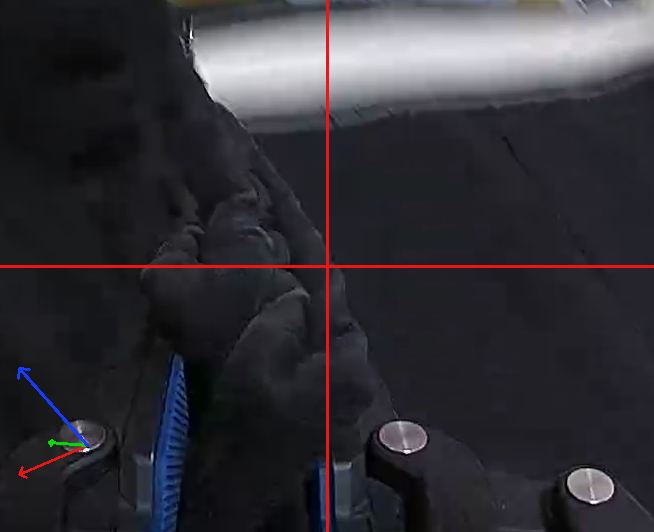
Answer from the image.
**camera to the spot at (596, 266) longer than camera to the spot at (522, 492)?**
yes

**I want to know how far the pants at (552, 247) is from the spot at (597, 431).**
around 3.0 in

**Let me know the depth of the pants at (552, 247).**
around 9.6 in

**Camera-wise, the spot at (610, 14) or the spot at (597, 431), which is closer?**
the spot at (597, 431)

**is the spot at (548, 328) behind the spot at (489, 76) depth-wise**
no

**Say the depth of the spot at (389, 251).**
around 8.6 in

